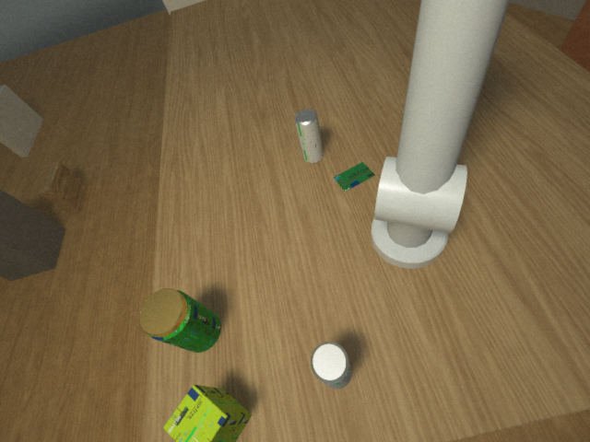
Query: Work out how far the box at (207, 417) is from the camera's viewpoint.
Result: I'd say 42.0 centimeters.
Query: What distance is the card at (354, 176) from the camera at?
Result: Looks like 73.6 centimeters.
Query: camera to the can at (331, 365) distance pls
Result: That's 40.8 centimeters.
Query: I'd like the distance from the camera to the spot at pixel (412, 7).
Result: It's 108.7 centimeters away.
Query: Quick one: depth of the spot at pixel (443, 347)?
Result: Around 51.0 centimeters.
